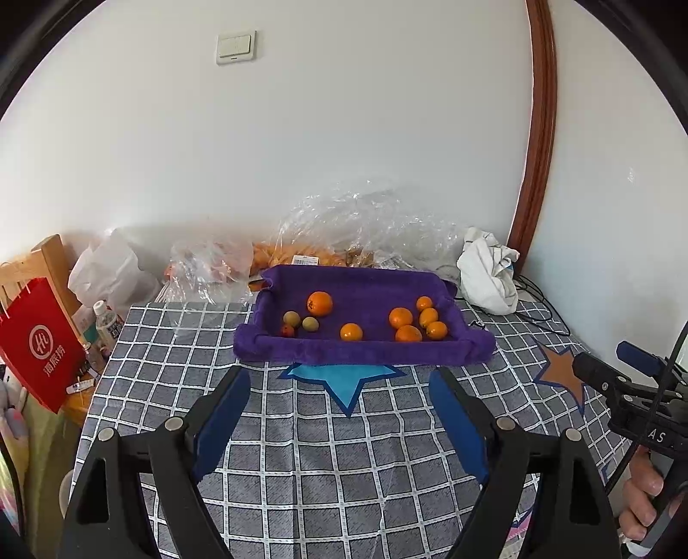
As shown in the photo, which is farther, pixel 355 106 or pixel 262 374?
pixel 355 106

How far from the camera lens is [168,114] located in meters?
0.40

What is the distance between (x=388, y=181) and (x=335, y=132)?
6.72 inches

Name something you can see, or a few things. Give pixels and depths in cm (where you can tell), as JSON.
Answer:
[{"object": "small red fruit", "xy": [287, 330], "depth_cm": 39.1}, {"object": "white cloth", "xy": [488, 275], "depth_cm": 47.3}, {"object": "red bag", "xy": [39, 344]}, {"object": "purple towel-lined tray", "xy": [357, 349], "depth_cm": 36.1}, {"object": "bottle", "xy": [108, 323]}]

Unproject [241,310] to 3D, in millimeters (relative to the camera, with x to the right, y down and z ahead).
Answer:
(-173, 20, 441)

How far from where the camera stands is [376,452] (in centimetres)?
26.5

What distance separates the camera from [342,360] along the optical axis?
1.200ft

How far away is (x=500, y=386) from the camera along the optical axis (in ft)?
1.11

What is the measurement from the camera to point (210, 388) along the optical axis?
1.034 ft

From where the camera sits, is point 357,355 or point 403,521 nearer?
point 403,521

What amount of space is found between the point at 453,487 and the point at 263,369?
0.29 metres

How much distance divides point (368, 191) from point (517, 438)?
0.60 m

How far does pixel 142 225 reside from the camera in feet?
1.76

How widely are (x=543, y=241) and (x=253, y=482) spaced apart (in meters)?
0.85

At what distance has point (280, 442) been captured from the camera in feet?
0.87

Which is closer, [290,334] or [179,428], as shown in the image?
[179,428]

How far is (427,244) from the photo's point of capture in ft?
1.97

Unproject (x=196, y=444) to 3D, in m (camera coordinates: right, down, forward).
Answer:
(-0.043, 0.044, 0.062)
